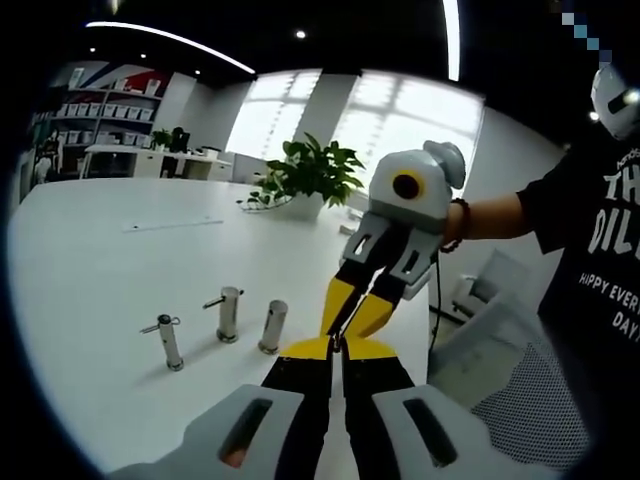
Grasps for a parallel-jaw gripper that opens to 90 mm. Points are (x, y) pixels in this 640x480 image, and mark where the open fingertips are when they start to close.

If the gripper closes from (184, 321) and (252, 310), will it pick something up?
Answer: Yes

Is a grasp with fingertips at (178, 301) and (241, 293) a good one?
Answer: No

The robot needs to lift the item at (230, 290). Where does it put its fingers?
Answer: [[208, 298], [247, 332]]

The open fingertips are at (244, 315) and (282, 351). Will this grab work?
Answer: No

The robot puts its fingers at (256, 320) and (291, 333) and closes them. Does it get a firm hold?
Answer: Yes

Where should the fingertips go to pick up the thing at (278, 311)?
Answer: [[255, 321], [292, 332]]

